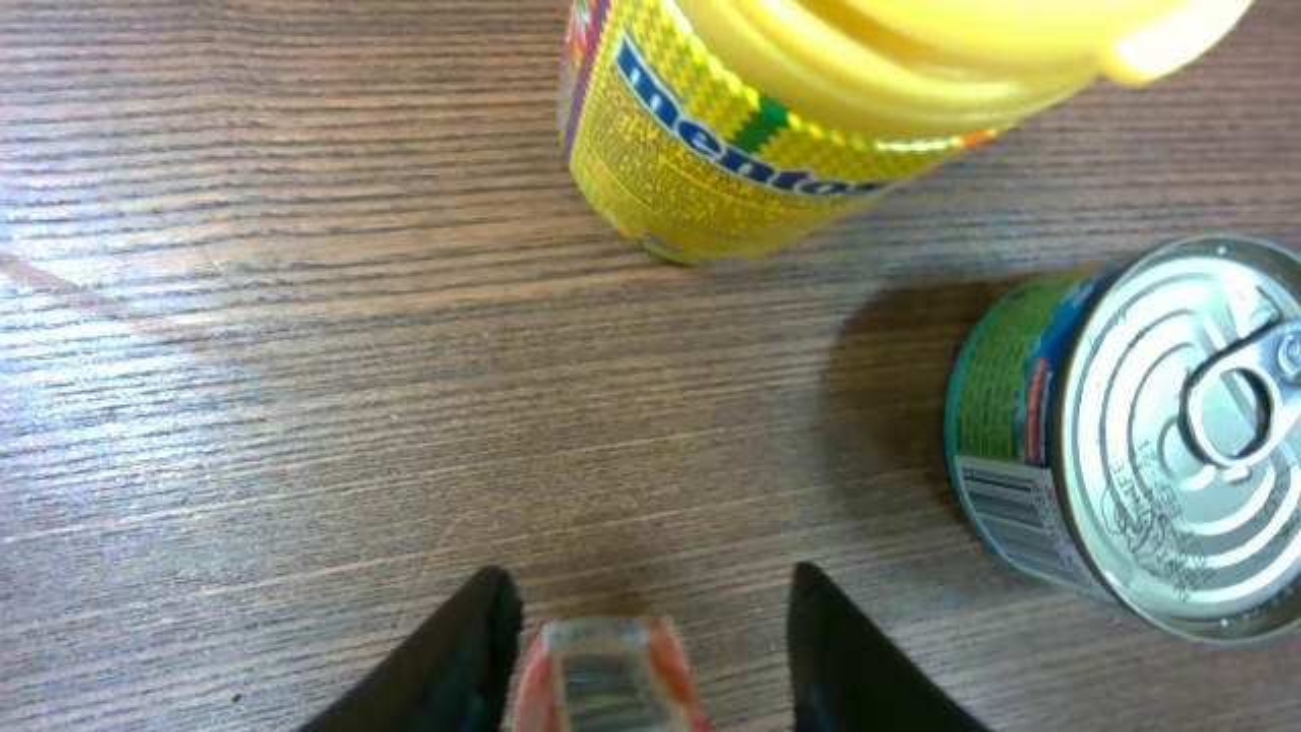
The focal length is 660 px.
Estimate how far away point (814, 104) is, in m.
0.064
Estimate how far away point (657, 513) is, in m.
0.134
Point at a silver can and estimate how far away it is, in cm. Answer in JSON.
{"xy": [1123, 434], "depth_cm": 12.1}
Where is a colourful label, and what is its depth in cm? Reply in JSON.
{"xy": [716, 173], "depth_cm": 8.4}
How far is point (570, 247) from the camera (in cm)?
13.3
